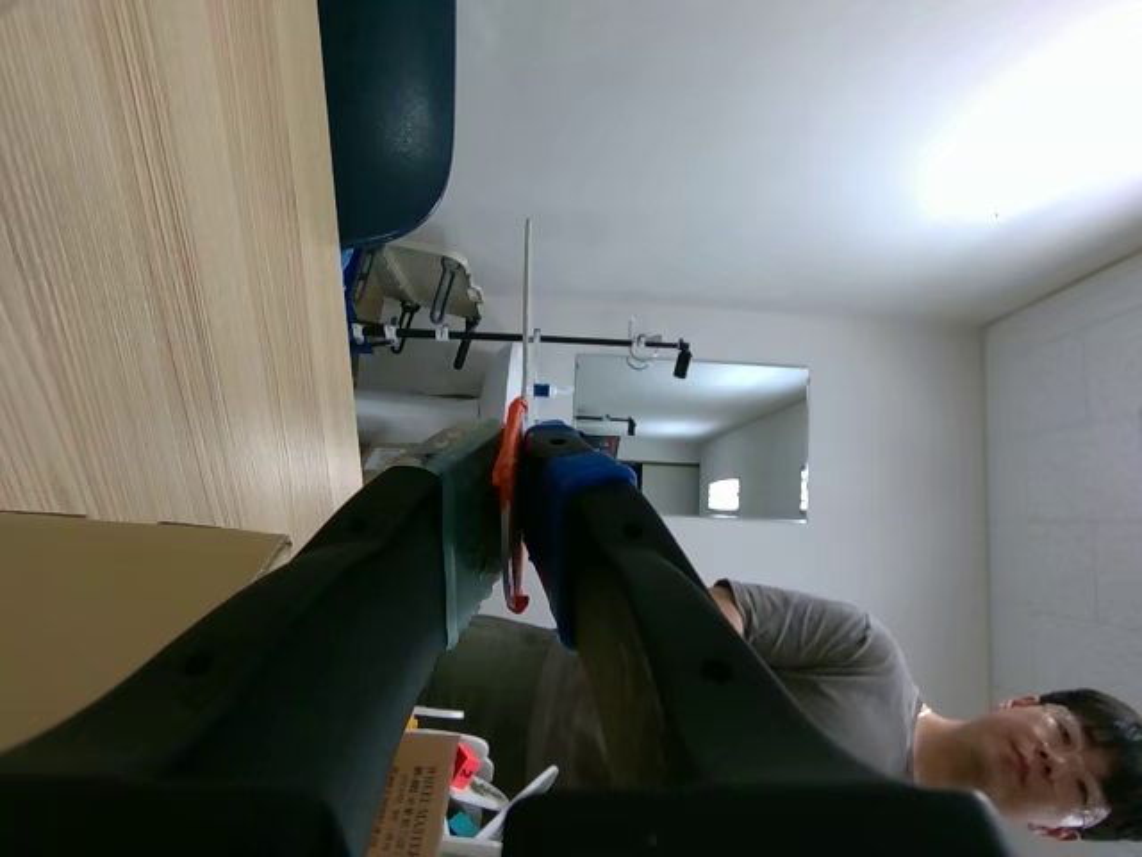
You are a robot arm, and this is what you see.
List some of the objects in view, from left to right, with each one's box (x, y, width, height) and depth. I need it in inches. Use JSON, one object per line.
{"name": "cardboard box", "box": [0, 512, 289, 238], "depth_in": 6.6}
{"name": "dark teal chair", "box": [318, 0, 139, 248], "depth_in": 19.6}
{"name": "cardboard box", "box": [368, 730, 91, 127], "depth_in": 25.2}
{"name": "wall mirror", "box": [575, 355, 233, 166], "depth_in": 119.3}

